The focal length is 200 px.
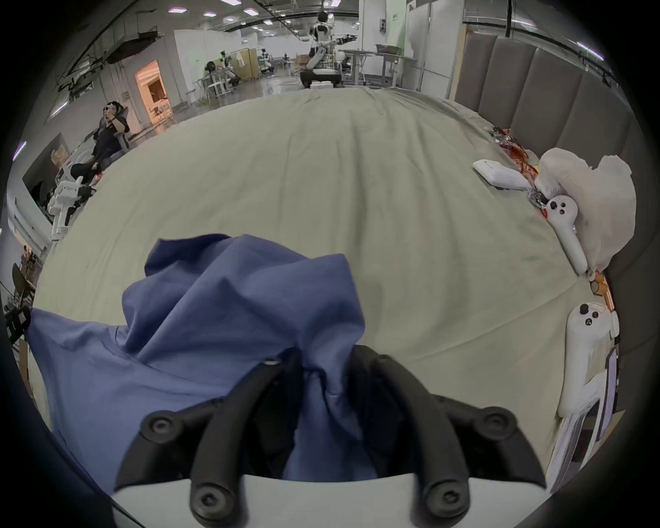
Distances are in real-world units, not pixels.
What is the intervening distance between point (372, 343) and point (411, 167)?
19.4 centimetres

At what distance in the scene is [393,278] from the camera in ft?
0.425

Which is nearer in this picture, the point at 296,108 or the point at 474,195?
the point at 474,195

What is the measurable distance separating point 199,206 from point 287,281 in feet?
0.530

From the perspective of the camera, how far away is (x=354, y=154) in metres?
0.211

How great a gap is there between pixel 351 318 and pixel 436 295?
0.211 feet

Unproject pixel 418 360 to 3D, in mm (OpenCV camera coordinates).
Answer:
(54, 58, 102)

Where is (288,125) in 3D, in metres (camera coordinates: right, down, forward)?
(-0.073, -0.242, 0.280)

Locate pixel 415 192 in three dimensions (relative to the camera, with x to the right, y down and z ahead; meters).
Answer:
(0.084, -0.072, 0.174)

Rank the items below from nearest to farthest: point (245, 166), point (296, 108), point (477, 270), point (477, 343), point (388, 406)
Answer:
point (388, 406), point (477, 343), point (477, 270), point (245, 166), point (296, 108)

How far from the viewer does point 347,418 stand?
0.085 metres

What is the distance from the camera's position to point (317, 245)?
0.144 m

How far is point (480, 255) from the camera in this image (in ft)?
0.450

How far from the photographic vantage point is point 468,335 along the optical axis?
0.106m

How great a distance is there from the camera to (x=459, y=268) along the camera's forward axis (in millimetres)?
132

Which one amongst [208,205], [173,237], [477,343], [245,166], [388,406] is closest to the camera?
[388,406]

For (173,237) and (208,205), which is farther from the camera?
(208,205)

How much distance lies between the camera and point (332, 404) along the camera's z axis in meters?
0.087

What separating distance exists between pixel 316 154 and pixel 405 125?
0.190 meters

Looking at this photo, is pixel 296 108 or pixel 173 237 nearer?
pixel 173 237

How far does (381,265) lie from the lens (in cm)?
13.5

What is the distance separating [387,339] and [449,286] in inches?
2.41

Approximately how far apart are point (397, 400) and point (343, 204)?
0.491 ft
